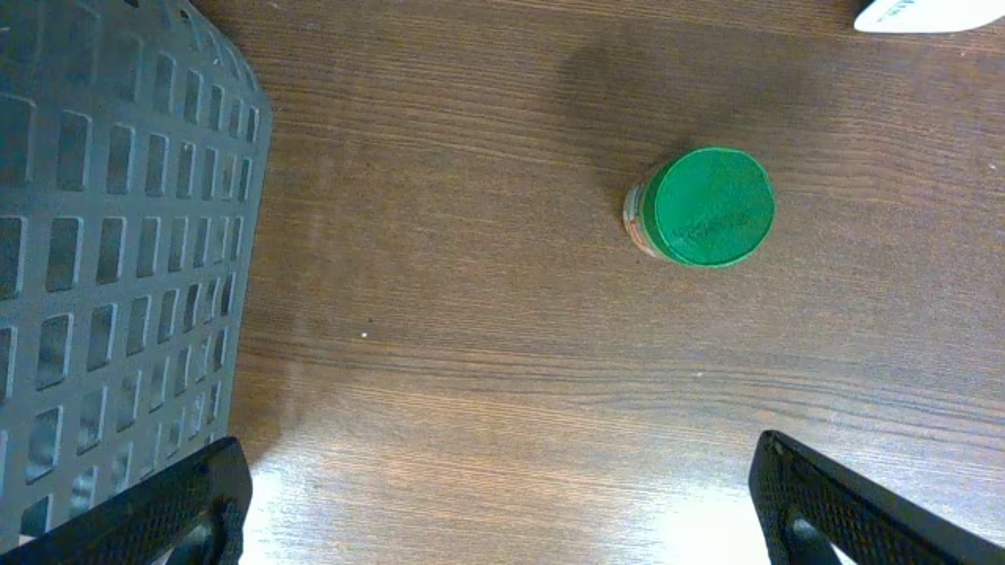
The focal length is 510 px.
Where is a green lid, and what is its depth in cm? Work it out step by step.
Pixel: (710, 198)
Opposite edges: (643, 207), (774, 207)
Size in pixels = 774 - 643 = 131 px
Actual size ~ 7.0 cm
Depth = focal length * actual size / size in pixels = 510 * 7.0 / 131 = 27.3 cm
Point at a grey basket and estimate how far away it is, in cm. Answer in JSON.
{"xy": [137, 115], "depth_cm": 20.9}
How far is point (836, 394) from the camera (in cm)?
37.0
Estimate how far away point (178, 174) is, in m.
0.25
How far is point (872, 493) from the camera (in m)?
0.07
